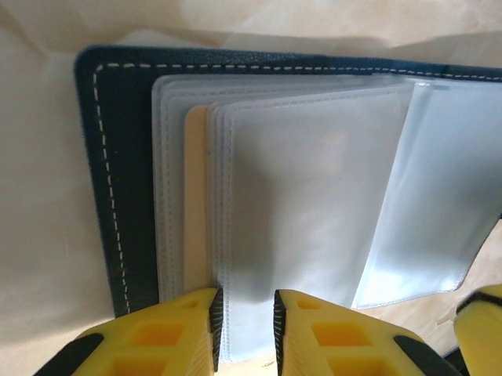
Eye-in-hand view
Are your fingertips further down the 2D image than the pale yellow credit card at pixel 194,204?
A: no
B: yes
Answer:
B
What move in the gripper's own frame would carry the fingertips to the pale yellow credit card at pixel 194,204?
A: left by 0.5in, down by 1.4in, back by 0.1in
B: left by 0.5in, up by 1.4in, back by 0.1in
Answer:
B
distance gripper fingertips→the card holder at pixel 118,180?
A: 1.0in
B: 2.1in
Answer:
B
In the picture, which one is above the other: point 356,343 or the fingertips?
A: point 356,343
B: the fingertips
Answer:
B
